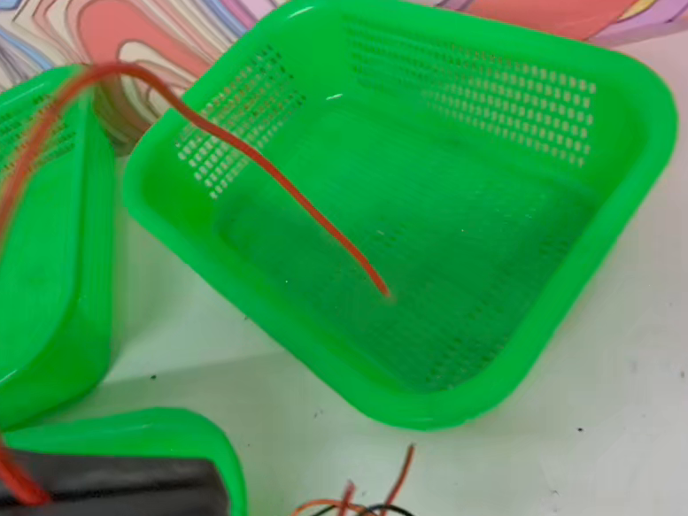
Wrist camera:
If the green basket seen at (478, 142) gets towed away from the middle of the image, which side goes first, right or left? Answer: right
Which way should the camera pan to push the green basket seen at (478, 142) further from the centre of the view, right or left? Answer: left
